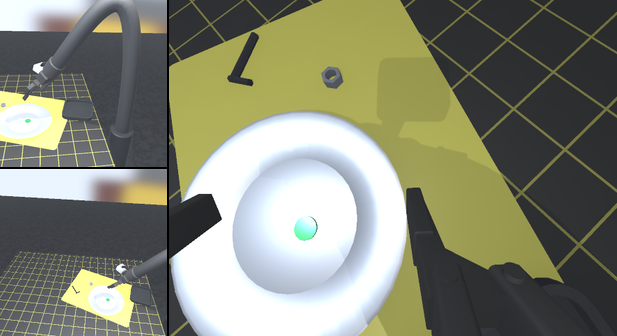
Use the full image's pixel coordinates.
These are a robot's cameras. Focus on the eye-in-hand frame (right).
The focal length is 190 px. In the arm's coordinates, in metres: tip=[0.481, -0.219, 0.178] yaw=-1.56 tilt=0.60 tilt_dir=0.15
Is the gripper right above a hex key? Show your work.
Hex key: pixel (244, 61)
Going straight down, the gripper lands at: (360, 207)
Offset right in the image ≈ -0.144 m
Offset up in the image ≈ 0.174 m
Image right, in the arm's axes = (cos(yaw), sin(yaw)) = (cos(-1.56), sin(-1.56)) = (0.011, -1.000)
Image up, in the arm's axes = (-sin(yaw), cos(yaw)) = (1.000, 0.011)
Move = offset right × image right + offset up × image up = -0.144 × (0.011, -1.000) + 0.174 × (1.000, 0.011) = (0.172, 0.146) m
Target = tip + move = (0.481, -0.219) + (0.172, 0.146) = (0.653, -0.073) m
Distance to move = √(0.172² + 0.146²) = 0.226 m
Lined up (within 0.02 m)? 0.226 ≥ 0.02, so no
